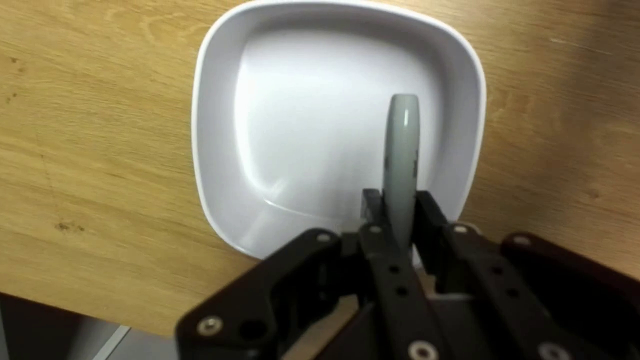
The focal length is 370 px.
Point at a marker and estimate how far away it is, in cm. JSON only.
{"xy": [401, 140], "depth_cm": 15.0}
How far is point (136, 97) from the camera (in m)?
0.295
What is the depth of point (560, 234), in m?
0.295
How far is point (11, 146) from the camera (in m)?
0.328
